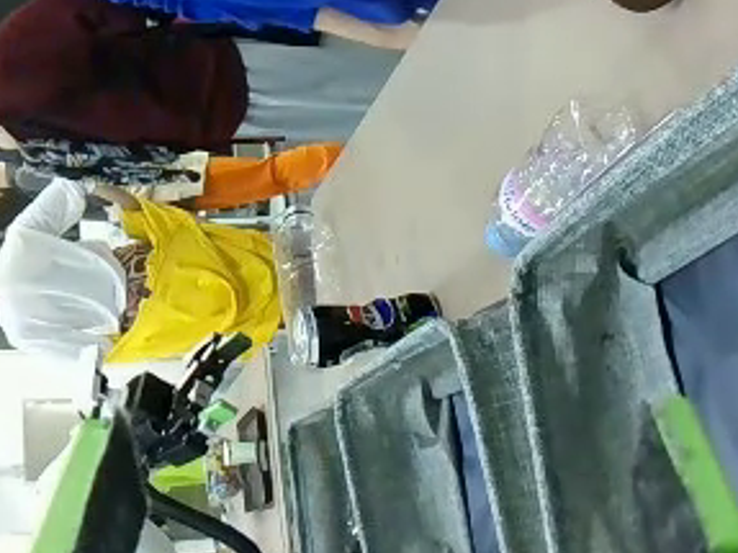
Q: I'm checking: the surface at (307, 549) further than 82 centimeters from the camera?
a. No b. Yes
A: b.
